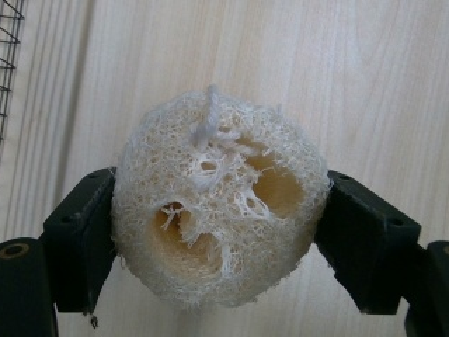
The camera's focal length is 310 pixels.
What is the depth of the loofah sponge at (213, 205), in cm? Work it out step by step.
Actual size ≈ 5.5 cm
Edge pixels: (178, 302), (251, 105)
Size in the image = √((251 - 178)² + (302 - 105)²) = 210 px
Depth = focal length × actual size / size in the image = 310 × 5.5 / 210 = 8.1 cm
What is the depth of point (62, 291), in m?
0.071
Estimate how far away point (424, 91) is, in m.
0.161
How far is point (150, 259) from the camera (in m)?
0.079
